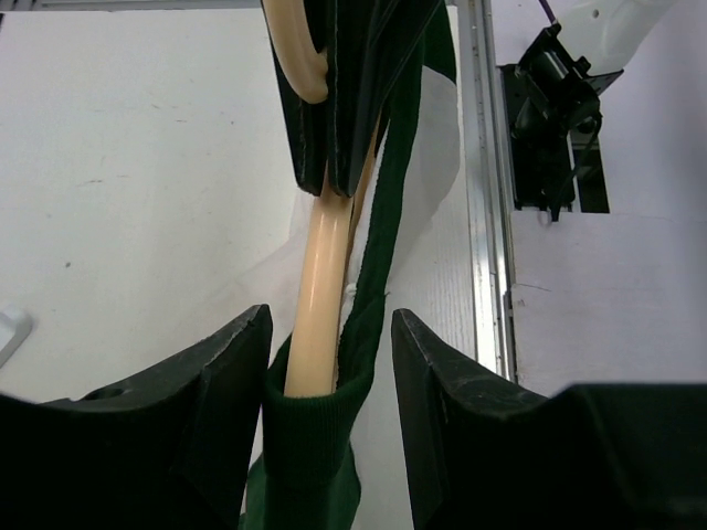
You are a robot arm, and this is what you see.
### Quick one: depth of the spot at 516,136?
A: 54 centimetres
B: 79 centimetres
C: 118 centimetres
A

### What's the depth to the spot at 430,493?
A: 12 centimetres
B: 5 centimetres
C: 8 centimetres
C

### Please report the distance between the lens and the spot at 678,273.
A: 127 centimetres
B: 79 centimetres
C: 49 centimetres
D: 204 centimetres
C

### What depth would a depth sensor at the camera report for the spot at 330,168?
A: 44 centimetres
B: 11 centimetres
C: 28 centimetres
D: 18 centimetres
B

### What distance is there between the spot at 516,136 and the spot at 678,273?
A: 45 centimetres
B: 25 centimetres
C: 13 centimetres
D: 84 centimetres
B

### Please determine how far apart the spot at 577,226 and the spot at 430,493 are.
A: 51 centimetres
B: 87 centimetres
A

